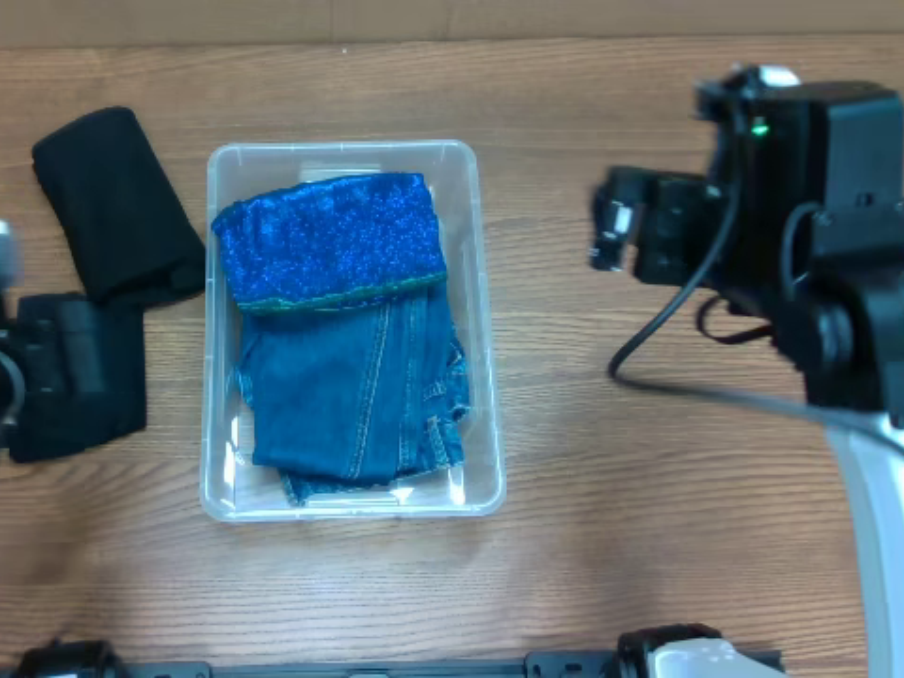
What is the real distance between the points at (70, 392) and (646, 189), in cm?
39.7
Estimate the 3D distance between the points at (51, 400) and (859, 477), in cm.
47.0
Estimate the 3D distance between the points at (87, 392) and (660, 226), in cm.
39.5
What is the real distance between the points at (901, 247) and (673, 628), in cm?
41.6
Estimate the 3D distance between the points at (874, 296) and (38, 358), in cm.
47.4
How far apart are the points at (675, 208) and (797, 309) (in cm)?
15.4
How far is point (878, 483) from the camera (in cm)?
37.9
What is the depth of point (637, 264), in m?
0.54
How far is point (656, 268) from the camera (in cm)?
53.8
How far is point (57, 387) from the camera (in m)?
0.58
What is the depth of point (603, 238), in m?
0.55
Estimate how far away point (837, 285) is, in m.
0.38
